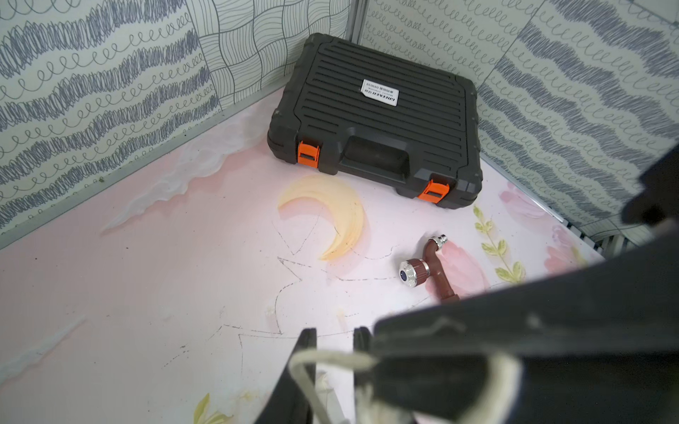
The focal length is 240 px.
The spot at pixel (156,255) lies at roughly 13.9 inches from the camera.
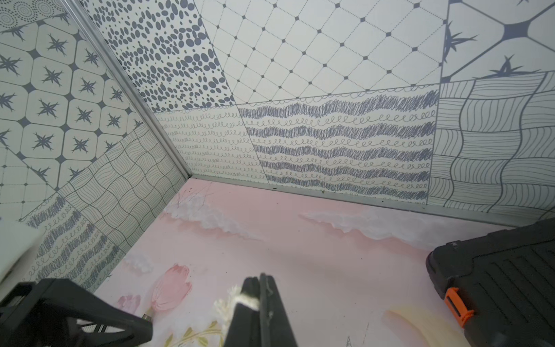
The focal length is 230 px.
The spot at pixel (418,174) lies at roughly 20.0 inches from the camera.
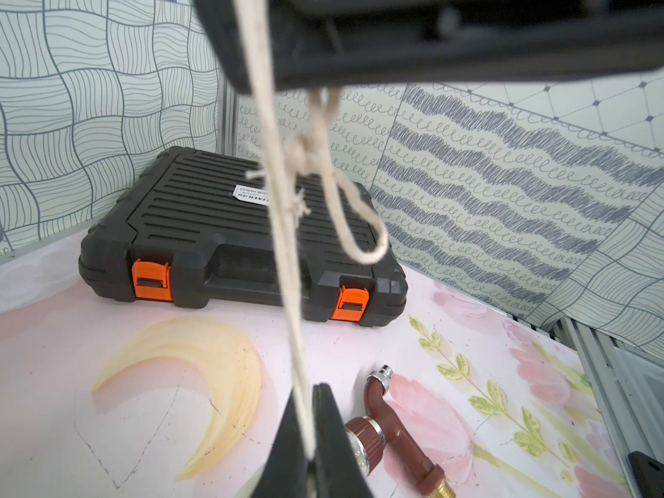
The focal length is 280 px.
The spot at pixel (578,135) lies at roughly 16.1 inches from the camera.
